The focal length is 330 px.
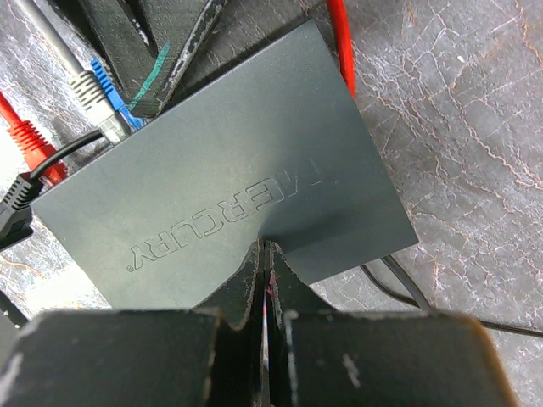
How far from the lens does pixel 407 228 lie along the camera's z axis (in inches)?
5.53

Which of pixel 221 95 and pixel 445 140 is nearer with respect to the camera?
pixel 221 95

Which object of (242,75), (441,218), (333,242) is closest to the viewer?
(242,75)

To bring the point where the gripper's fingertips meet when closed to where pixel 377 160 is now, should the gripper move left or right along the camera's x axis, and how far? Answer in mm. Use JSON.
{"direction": "right", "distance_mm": 44}

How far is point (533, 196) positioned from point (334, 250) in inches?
4.25

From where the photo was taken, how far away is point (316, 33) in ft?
0.387

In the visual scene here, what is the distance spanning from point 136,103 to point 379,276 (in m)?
0.153

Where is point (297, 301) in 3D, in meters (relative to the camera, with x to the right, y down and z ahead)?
(0.007, 0.024, 0.083)

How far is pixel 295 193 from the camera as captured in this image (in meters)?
0.141

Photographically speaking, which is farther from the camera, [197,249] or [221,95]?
[197,249]

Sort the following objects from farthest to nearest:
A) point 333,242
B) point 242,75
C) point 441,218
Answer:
1. point 441,218
2. point 333,242
3. point 242,75

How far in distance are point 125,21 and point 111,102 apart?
0.163 feet

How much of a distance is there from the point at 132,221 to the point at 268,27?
11.0 cm

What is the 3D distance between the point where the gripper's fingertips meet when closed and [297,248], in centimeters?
1.4

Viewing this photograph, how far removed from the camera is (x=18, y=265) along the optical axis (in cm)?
21.0

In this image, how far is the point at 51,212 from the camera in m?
0.161

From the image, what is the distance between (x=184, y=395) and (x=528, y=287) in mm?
218

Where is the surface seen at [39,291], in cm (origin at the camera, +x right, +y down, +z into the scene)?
(-15.2, 5.7, 21.6)

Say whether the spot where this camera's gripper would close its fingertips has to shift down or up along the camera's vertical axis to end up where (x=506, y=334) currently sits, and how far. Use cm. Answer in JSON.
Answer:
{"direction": "down", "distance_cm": 5.7}

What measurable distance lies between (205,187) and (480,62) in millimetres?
135

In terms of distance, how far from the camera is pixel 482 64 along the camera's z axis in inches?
5.78

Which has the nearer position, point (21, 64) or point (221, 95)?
point (221, 95)

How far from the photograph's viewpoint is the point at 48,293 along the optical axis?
0.708 feet

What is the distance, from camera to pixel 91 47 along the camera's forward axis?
0.115 meters

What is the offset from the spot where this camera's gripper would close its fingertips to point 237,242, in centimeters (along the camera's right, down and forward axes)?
(-1.3, -0.3, 0.4)

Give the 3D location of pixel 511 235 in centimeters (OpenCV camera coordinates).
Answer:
(12.7, 1.6, 17.3)

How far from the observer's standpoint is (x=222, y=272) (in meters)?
0.161
